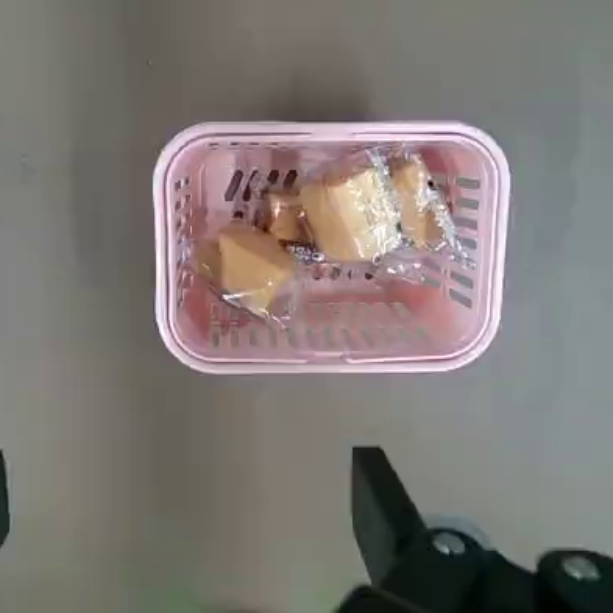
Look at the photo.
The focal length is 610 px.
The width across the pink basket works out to 274 millimetres.
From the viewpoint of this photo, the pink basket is 575 millimetres away.
